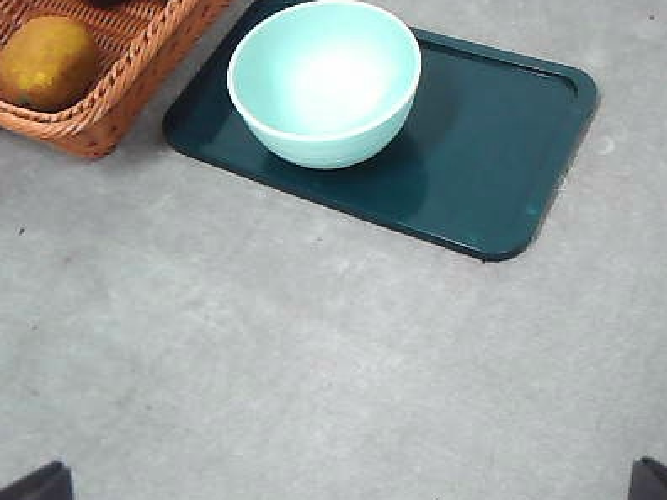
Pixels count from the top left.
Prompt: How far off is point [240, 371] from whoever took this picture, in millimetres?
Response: 433 mm

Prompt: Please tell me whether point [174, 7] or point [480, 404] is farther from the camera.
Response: Point [174, 7]

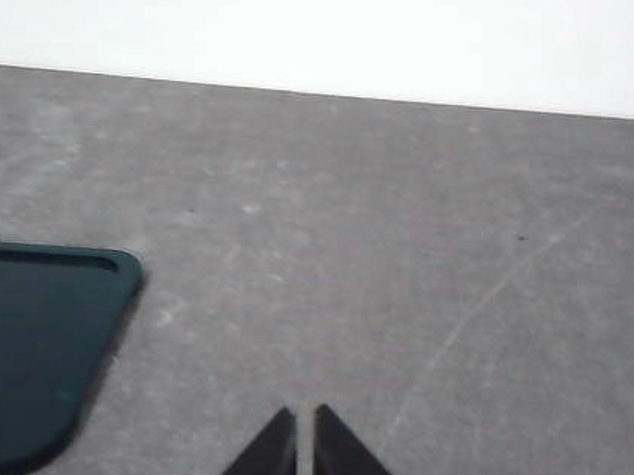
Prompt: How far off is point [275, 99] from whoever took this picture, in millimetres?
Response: 690 mm

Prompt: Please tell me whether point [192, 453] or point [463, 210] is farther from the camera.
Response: Point [463, 210]

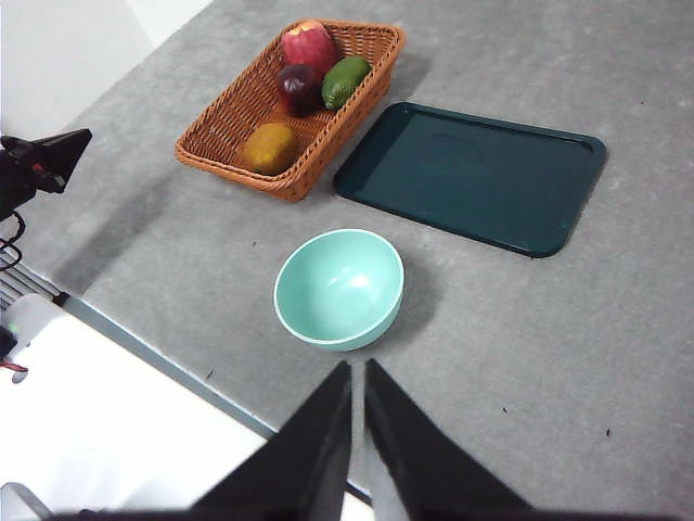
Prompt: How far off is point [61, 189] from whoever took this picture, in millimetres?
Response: 555 mm

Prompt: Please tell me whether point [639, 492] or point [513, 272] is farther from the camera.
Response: Point [513, 272]

